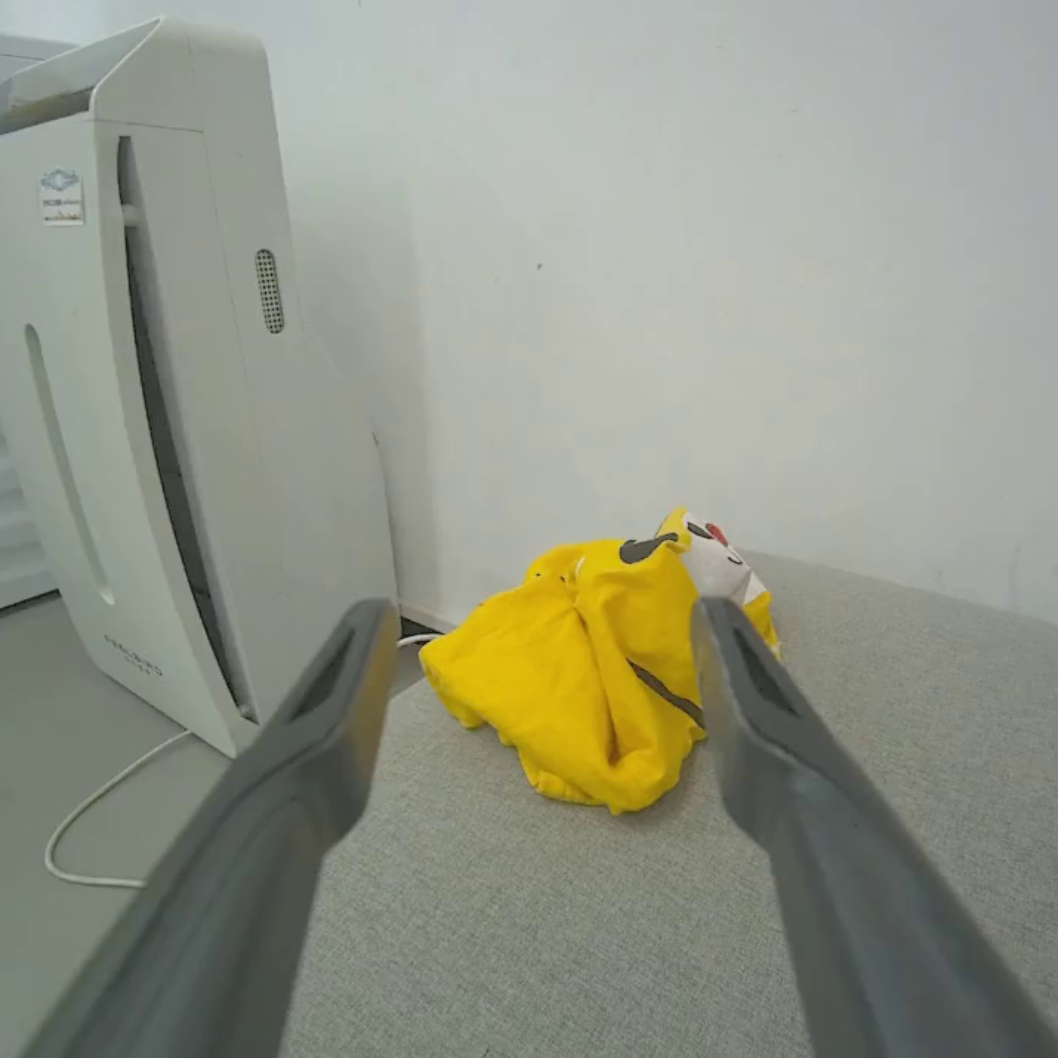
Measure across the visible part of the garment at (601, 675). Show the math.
Real size ≈ 15.3 cm
Edges: (511, 745), (744, 565)
Apparent size = √((744 − 511)² + (745 − 565)²) = 294 px
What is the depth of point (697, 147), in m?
0.678
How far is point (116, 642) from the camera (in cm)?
99.4
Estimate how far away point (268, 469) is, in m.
0.839
